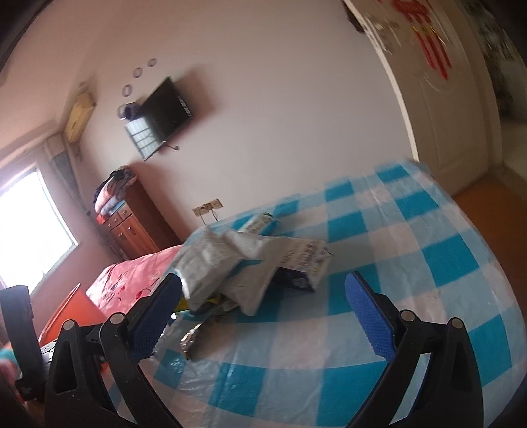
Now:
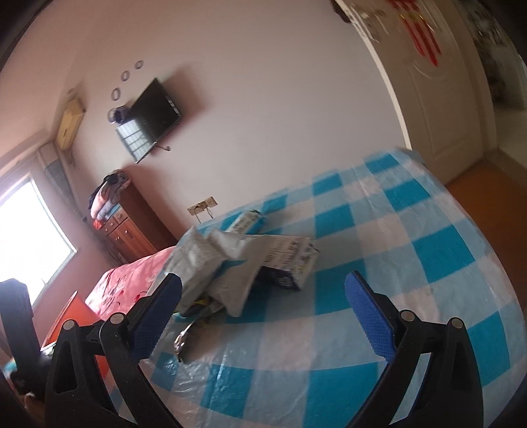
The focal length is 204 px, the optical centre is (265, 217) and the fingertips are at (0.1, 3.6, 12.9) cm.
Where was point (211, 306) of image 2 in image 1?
[223, 305]
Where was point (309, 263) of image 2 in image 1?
[323, 266]
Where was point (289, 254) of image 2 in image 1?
[305, 256]
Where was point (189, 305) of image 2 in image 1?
[201, 303]
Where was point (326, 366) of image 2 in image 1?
[340, 364]
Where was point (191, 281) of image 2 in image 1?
[205, 279]
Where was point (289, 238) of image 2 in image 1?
[305, 241]
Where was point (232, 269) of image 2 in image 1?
[248, 268]
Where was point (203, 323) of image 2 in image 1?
[214, 322]
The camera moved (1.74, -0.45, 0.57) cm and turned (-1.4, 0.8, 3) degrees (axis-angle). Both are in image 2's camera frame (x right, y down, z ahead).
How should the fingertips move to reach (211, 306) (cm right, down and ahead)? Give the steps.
Match in image 1: (223, 305)
Lens distortion: too large to triangulate
Depth by eye ≈ 24.3 cm
Right of the camera ≈ -7.1 cm
Down from the camera ≈ 11.6 cm
Offset = (right, down, depth) - fingertips = (-7.1, 11.6, 24.3) - (0.1, 3.6, 12.9) = (-7.2, 8.0, 11.4) cm
Is that point where the fingertips would close? no
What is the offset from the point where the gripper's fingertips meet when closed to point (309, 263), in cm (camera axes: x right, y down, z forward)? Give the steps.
Match in image 1: (323, 266)
Lens distortion: too large to triangulate
Depth by eye ≈ 22.0 cm
Right of the camera ≈ 4.9 cm
Down from the camera ≈ 5.1 cm
Offset = (right, down, depth) - fingertips = (4.9, 5.1, 22.0) - (0.1, 3.6, 12.9) = (4.8, 1.5, 9.1) cm
Is that point where the fingertips would close? no
